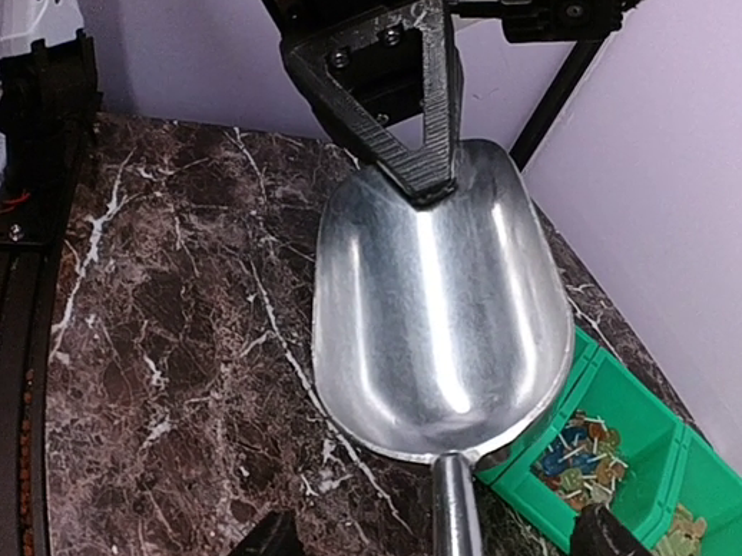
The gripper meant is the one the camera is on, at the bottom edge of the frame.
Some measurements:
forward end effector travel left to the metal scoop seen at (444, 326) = 48 millimetres
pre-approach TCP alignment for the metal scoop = right 2 millimetres, then up 22 millimetres
